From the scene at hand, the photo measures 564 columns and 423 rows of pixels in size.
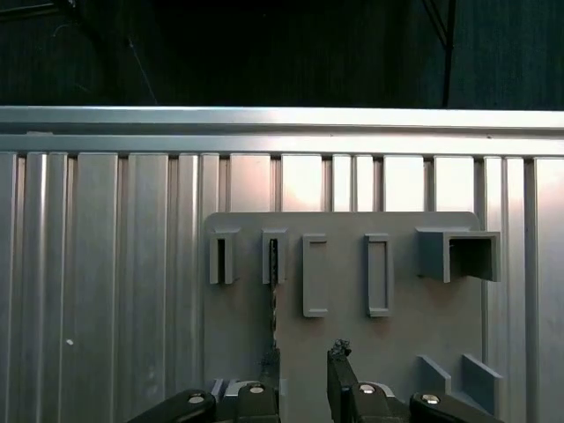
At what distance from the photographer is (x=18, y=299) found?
0.265m

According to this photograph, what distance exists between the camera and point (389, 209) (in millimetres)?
270

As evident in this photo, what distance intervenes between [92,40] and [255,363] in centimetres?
121.8

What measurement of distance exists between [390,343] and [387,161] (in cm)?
13.8

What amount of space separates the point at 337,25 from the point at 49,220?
3.660 ft

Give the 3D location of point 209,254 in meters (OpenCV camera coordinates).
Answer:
(-0.054, 0.029, 0.265)

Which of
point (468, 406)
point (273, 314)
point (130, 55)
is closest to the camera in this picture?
point (468, 406)

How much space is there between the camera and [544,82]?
3.719ft

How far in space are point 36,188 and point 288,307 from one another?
8.50 inches

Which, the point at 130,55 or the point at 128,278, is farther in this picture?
the point at 130,55

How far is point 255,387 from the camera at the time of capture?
0.377 feet

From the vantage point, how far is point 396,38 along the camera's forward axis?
1.124 m

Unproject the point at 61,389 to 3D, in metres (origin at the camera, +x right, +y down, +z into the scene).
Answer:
(-0.168, 0.133, 0.264)

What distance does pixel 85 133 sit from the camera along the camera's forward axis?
27.4 centimetres

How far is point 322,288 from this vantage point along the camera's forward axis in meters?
0.252

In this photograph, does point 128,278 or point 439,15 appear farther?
point 439,15

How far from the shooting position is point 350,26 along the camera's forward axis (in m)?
1.123

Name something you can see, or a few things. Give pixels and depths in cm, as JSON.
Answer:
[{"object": "flat grey plastic holder plate", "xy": [415, 335], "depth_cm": 26.1}]
